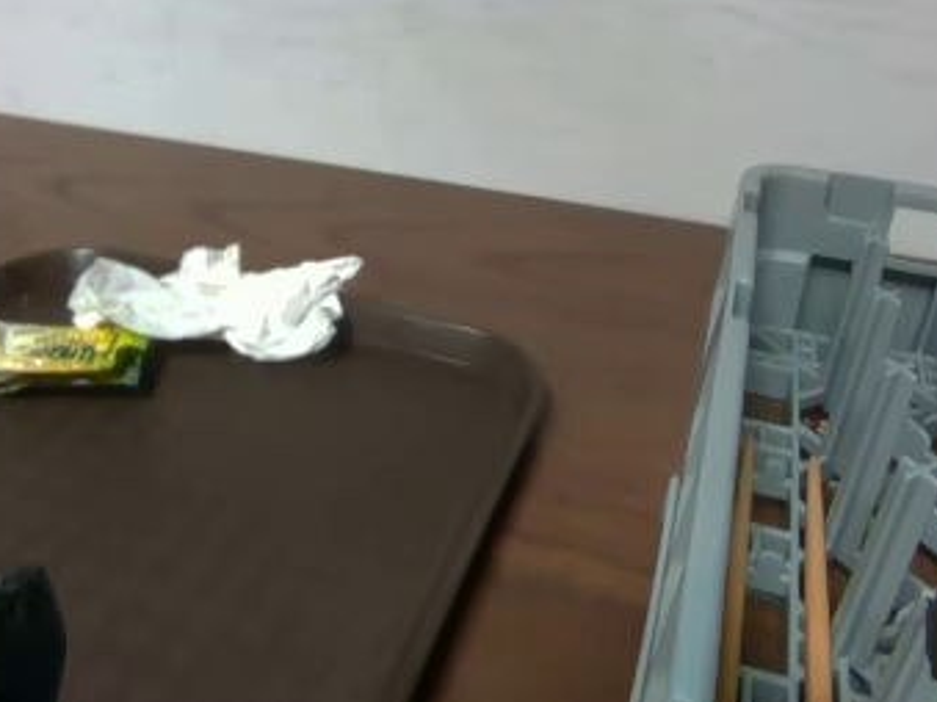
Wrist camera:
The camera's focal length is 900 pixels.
[request] Report fingertip-to-tissue @ <275, 310> range. Give it in centimetres. Return JSON.
[reply] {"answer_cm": 35.0}
[request] can u tell if the brown serving tray @ <250, 509> is left or right of gripper
Return JSON.
[reply] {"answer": "left"}
